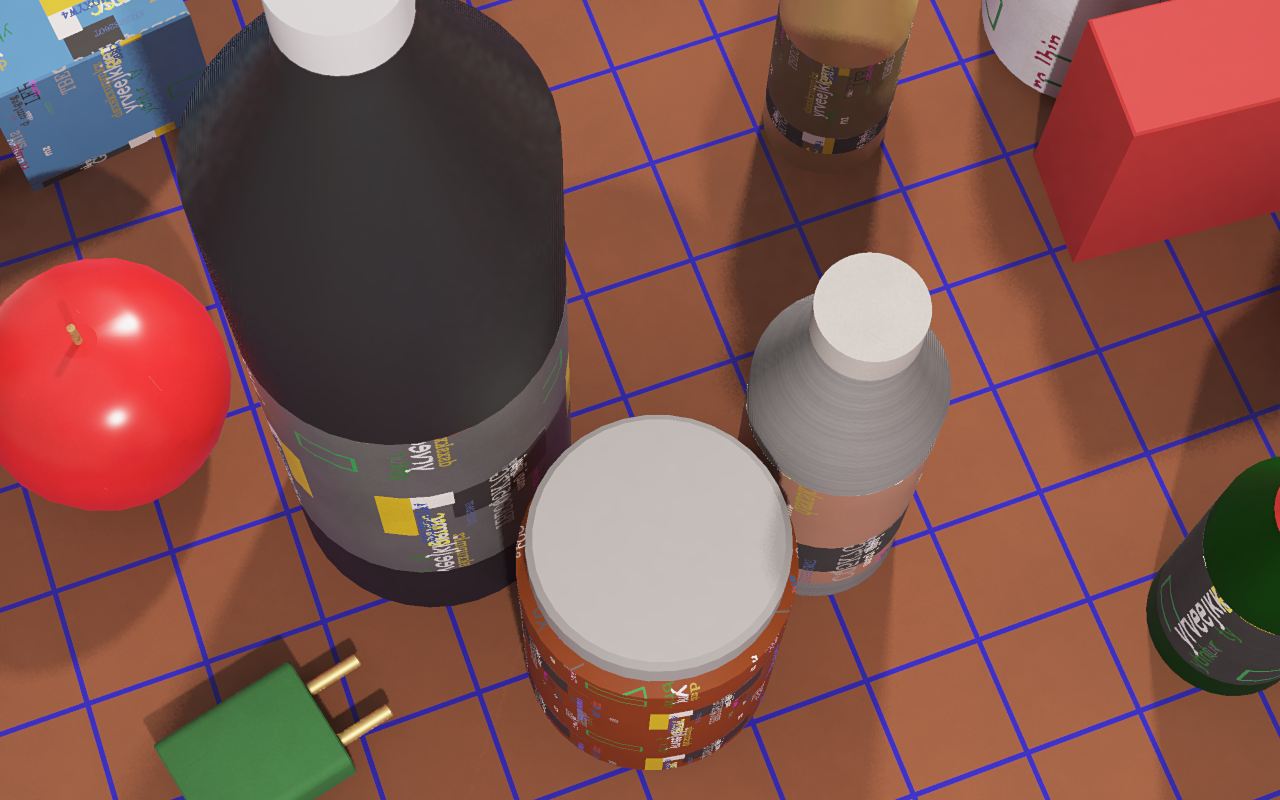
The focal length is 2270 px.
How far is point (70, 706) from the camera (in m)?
0.707
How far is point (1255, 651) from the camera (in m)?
0.666
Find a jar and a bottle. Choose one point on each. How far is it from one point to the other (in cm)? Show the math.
Jar: pixel (654, 590), depth ≈ 59.7 cm
Bottle: pixel (848, 413), depth ≈ 59.5 cm
Offset in the image plane ≈ 6.9 cm
Depth offset = 59.7 - 59.5 = 0.2 cm
Total distance = √(offset in the image plane² + depth offset²) = √(6.9² + 0.2²) = 6.9 cm
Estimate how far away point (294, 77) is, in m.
0.461
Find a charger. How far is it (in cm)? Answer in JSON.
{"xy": [266, 742], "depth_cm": 68.5}
